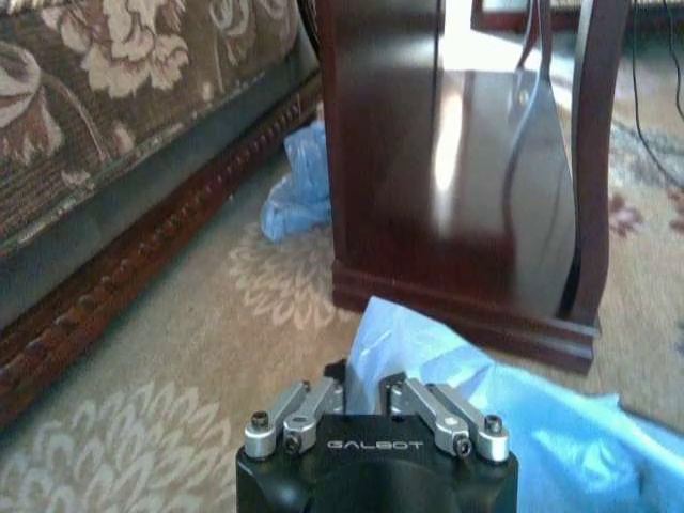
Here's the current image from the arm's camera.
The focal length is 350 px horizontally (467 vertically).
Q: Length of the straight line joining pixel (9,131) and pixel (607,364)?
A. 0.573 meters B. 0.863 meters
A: B
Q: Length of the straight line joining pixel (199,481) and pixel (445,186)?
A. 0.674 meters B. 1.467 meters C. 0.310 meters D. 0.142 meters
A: A
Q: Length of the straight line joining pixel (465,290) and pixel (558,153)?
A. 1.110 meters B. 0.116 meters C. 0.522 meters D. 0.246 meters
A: C
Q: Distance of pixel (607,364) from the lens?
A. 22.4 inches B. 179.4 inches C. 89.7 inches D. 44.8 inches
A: A
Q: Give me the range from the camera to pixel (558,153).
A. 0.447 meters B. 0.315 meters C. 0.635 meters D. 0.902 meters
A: D
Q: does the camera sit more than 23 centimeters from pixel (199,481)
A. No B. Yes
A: B
